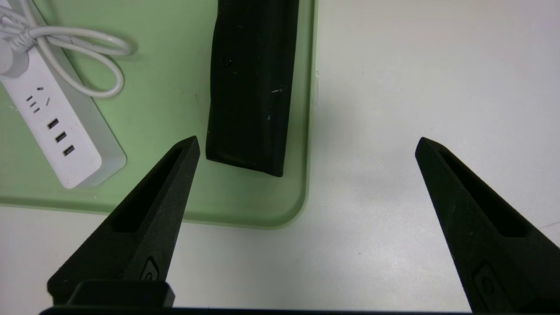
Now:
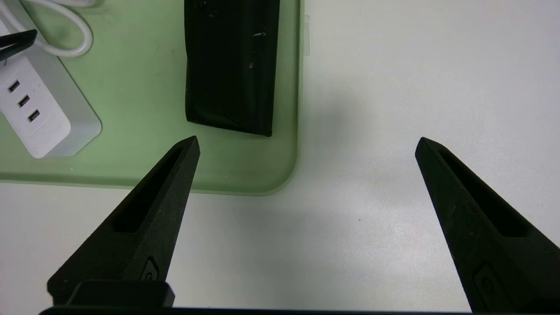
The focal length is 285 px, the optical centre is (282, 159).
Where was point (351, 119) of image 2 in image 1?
[354, 163]
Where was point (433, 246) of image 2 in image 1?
[428, 282]
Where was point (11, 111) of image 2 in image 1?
[48, 145]
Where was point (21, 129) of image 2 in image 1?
[56, 162]
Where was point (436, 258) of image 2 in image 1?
[431, 293]
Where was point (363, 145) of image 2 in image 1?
[365, 187]
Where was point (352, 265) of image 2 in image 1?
[353, 297]
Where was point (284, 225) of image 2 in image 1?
[291, 257]
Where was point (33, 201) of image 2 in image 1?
[55, 226]
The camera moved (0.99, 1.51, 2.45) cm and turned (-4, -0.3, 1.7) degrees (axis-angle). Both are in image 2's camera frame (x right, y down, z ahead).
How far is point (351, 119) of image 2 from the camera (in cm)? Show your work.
Match in image 1: (354, 163)
Lens distortion: small
Corrected for the turn = (354, 163) rotated by (4, 0.3, -1.7) degrees = (356, 141)
Shift in y = 141 - 119 = 22 px
Pixels from centre = 141 - 159 = -18 px
Depth = (focal length * move down - pixels from centre * move ahead) / shift = (285 * 1.51 - (-18) * 2.45) / 22 = (430.35 - (-44.1)) / 22 = 474.45 / 22 = 21.6 cm
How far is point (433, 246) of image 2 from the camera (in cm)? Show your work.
Match in image 1: (428, 282)
Lens distortion: small
Corrected for the turn = (428, 282) rotated by (4, 0.3, -1.7) degrees = (429, 255)
Shift in y = 255 - 246 = 9 px, too small to triangulate
Depth: about 22.0 cm
